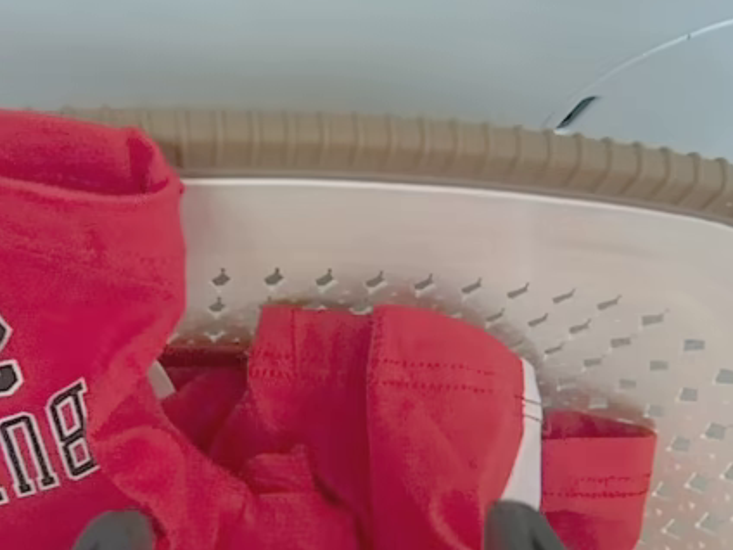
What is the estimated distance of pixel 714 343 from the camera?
0.784 ft

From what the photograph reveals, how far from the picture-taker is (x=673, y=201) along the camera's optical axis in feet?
0.70

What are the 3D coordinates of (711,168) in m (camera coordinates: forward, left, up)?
(0.209, -0.082, 0.025)

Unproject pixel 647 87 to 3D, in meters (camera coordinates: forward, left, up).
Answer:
(0.280, -0.088, 0.058)

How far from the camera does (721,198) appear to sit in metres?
0.21

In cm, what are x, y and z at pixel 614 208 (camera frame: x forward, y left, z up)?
(21.8, -6.2, 1.6)

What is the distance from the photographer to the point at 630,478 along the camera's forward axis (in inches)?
9.73

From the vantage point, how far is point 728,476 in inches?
9.41

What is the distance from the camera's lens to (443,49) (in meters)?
0.26

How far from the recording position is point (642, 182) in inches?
8.28

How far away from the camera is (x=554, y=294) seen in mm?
241

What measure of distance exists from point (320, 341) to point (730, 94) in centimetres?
16.1

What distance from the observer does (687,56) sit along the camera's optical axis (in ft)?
0.86
